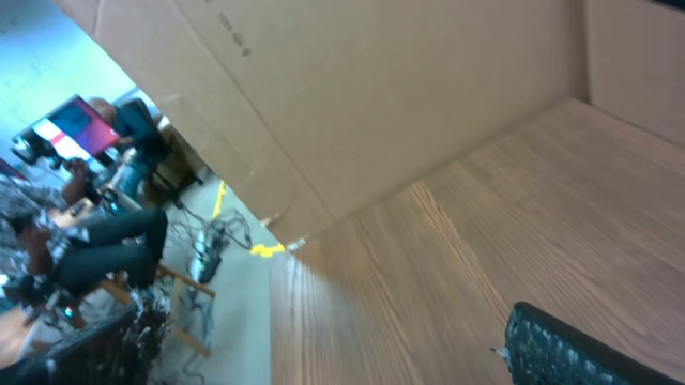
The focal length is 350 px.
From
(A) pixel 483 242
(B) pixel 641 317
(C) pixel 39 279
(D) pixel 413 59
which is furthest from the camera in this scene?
(C) pixel 39 279

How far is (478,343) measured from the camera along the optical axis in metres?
0.502

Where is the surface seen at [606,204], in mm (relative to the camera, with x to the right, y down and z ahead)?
(432, 22, 556)

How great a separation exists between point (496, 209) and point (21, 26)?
4.202 metres

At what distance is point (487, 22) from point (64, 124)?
8.906ft

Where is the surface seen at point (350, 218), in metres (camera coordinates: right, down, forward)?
(0.027, 0.067, 0.846)

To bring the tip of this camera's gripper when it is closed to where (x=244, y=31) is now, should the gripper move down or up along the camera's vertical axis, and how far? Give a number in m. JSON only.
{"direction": "up", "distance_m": 0.307}

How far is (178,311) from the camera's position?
2.285 metres

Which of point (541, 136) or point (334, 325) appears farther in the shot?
point (541, 136)

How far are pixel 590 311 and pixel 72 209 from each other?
2493 millimetres

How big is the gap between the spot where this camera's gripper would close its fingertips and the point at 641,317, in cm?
52.3

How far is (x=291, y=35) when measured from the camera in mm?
607

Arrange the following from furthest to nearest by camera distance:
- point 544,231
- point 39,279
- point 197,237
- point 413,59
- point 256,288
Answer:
point 197,237 → point 256,288 → point 39,279 → point 413,59 → point 544,231

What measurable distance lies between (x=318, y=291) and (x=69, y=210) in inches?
80.26

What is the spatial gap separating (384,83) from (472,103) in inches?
8.22

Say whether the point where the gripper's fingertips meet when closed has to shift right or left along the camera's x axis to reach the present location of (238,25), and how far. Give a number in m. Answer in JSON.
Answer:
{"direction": "left", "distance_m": 0.171}

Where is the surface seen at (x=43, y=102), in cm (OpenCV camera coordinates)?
(-289.1, -86.8, 335.6)

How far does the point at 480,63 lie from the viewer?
70.3 centimetres

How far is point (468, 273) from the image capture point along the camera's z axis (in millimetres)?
591

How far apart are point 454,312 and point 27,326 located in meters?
1.658

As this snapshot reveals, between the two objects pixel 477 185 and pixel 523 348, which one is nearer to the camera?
pixel 523 348

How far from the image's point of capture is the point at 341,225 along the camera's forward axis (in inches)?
33.21

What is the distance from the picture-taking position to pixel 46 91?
331.8 centimetres

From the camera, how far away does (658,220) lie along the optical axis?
50.1 centimetres

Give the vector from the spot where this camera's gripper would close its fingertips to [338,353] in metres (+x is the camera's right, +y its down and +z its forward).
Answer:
(-0.001, 0.248, 0.507)

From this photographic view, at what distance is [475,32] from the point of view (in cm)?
66.7
